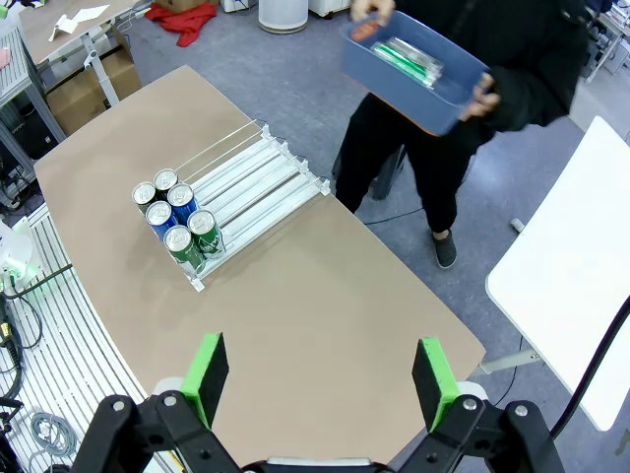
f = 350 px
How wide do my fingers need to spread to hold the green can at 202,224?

Just about 0.050 m.

